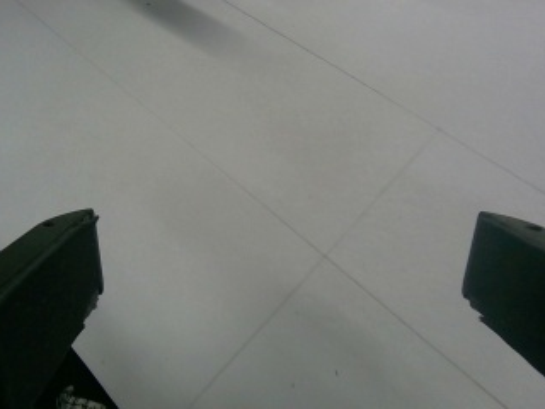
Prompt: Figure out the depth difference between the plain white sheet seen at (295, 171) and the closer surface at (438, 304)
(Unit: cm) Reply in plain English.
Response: 2.8cm farther.

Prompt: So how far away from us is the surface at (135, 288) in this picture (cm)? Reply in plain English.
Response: 17.3cm.

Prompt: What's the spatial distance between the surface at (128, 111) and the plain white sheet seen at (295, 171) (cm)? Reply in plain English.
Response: It's about 10.6cm.

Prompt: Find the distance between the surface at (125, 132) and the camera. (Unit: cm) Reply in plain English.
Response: Approximately 20.8cm.

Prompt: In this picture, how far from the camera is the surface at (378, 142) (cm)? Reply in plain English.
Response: 19.9cm or so.

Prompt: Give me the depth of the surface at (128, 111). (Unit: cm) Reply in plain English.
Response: 21.4cm or so.

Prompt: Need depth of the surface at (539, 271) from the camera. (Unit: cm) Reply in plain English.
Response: It's roughly 7.7cm from the lens.

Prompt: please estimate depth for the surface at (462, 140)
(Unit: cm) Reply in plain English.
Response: Approximately 19.8cm.

